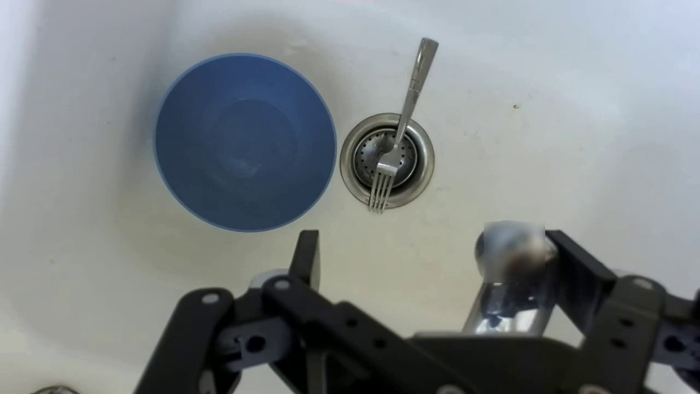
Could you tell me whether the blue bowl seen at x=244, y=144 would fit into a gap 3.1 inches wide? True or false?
false
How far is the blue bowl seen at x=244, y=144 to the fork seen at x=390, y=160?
approx. 6.7 inches
